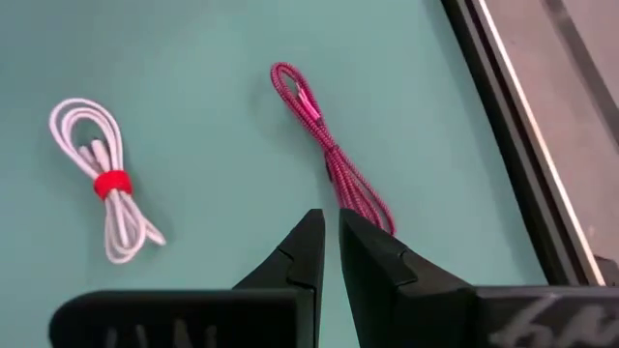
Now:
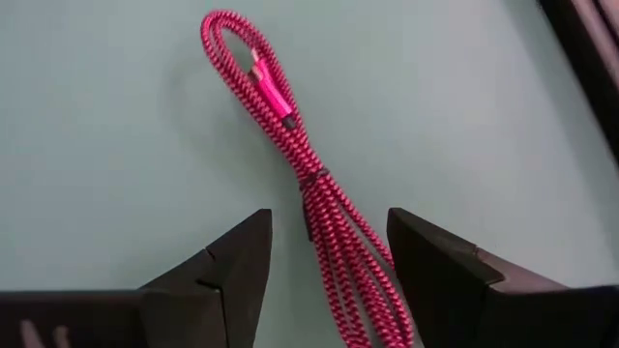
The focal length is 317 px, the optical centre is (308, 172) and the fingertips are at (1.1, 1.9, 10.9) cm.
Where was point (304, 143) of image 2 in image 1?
[326, 133]
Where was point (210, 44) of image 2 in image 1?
[276, 82]
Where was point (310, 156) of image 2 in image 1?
[330, 139]
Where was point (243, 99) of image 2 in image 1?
[294, 110]
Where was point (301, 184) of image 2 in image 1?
[324, 153]
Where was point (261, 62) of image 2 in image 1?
[301, 89]
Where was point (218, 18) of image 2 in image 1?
[281, 66]
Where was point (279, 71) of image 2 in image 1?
[311, 93]
